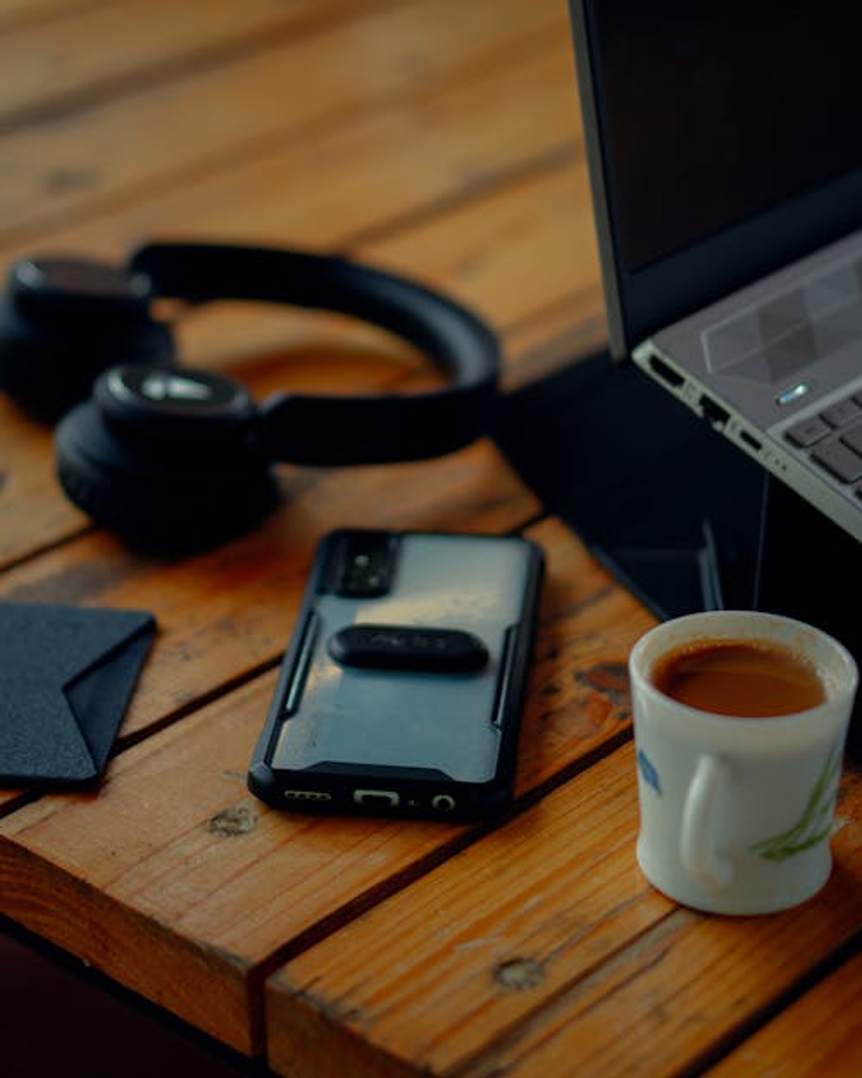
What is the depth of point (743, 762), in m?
0.911
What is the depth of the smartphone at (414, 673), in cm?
101.3
